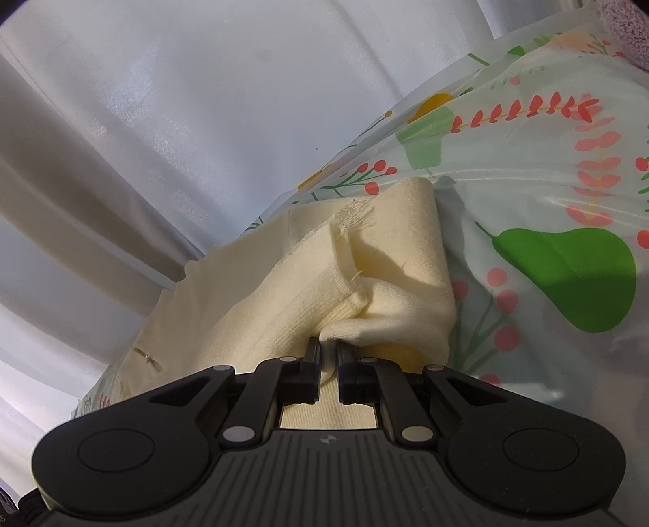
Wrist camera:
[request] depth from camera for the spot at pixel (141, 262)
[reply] approx. 14.5 in
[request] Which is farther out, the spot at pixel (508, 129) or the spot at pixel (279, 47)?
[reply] the spot at pixel (279, 47)
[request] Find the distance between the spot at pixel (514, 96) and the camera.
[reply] approx. 7.0 in
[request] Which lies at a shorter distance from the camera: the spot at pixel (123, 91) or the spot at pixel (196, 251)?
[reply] the spot at pixel (123, 91)
